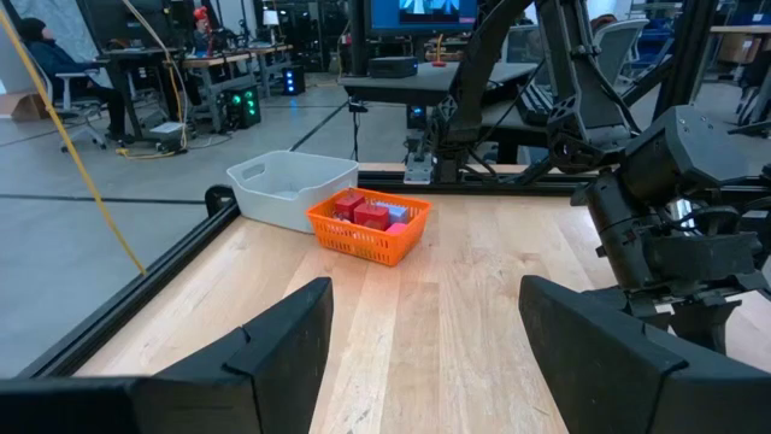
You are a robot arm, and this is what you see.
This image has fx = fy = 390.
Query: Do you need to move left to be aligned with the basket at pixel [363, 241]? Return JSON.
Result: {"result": true}
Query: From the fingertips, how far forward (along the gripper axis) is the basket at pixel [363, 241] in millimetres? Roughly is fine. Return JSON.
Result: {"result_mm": 384}
